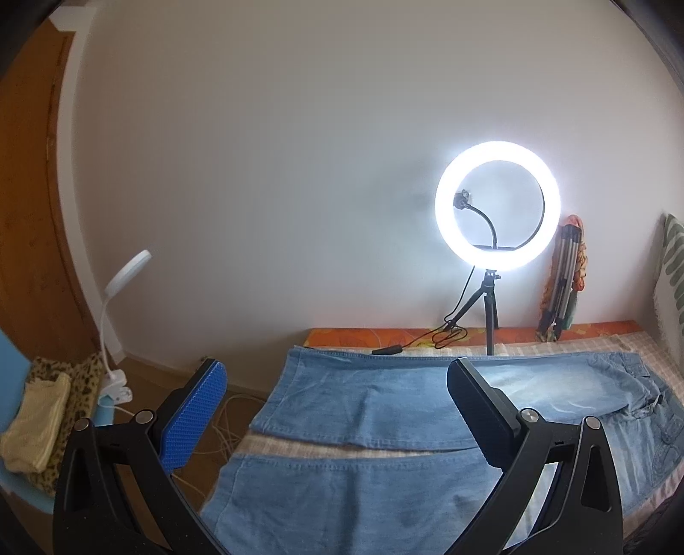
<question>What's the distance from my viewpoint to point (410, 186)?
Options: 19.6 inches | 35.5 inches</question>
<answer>19.6 inches</answer>
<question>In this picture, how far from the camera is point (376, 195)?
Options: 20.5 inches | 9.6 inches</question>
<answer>20.5 inches</answer>
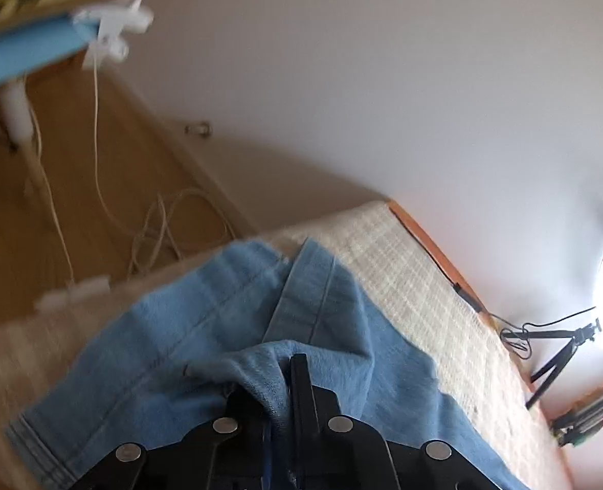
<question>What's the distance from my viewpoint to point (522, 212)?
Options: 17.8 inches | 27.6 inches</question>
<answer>17.8 inches</answer>
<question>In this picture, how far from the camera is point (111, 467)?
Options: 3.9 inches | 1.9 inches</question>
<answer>1.9 inches</answer>
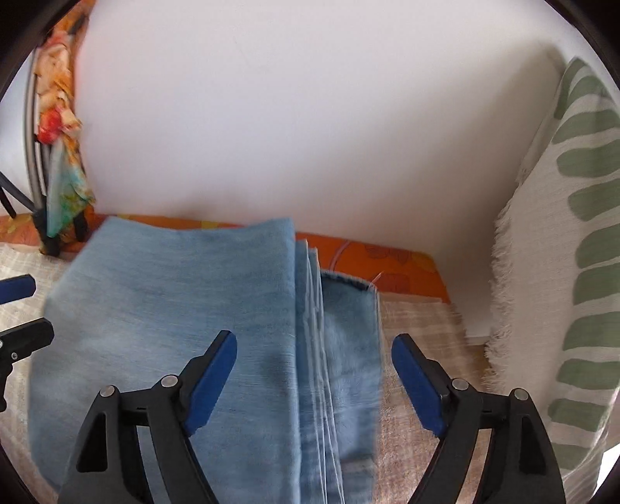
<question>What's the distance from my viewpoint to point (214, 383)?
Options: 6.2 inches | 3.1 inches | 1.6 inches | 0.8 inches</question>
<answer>3.1 inches</answer>
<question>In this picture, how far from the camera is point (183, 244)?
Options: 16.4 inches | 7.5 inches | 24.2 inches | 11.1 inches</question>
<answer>7.5 inches</answer>
